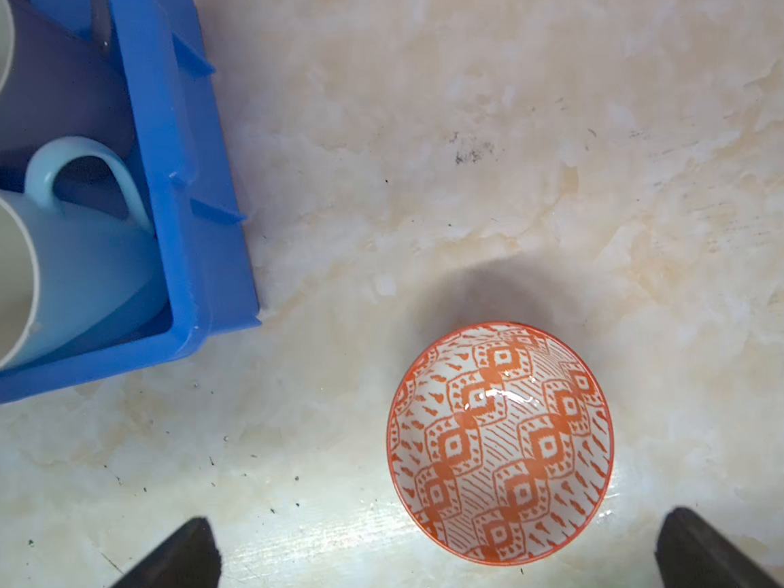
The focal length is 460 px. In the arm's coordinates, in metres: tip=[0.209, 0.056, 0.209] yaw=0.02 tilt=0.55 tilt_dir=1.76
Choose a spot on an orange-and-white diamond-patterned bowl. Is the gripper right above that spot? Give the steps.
Orange-and-white diamond-patterned bowl: pixel (500, 417)
Going straight down, the gripper lands at: (467, 388)
Offset right in the image ~ 0.020 m
Offset up in the image ~ -0.016 m
Image right, in the arm's axes = (cos(yaw), sin(yaw)) = (cos(0.02), sin(0.02)) = (1.000, 0.020)
Image up, in the arm's axes = (-sin(yaw), cos(yaw)) = (-0.020, 1.000)
Move = offset right * image right + offset up * image up = 0.020 * (1.000, 0.020) + (-0.016) * (-0.020, 1.000) = (0.020, -0.016) m
Target = tip + move = (0.209, 0.056) + (0.020, -0.016) = (0.229, 0.040) m
Distance to move = sqrt(0.020**2 + (-0.016)**2) = 0.026 m
Lined up (within 0.02 m)? 0.026 >= 0.02, so no
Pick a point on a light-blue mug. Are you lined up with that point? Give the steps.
Light-blue mug: pixel (15, 274)
Going straight down, the gripper lands at: (467, 388)
Offset right in the image ~ -0.243 m
Offset up in the image ~ 0.064 m
Image right, in the arm's axes = (cos(yaw), sin(yaw)) = (cos(0.02), sin(0.02)) = (1.000, 0.020)
Image up, in the arm's axes = (-sin(yaw), cos(yaw)) = (-0.020, 1.000)
Move = offset right * image right + offset up * image up = -0.243 * (1.000, 0.020) + 0.064 * (-0.020, 1.000) = (-0.244, 0.059) m
Target = tip + move = (0.209, 0.056) + (-0.244, 0.059) = (-0.035, 0.115) m
Distance to move = sqrt((-0.244)**2 + 0.059**2) = 0.251 m
Lined up (within 0.02 m)? 0.251 >= 0.02, so no
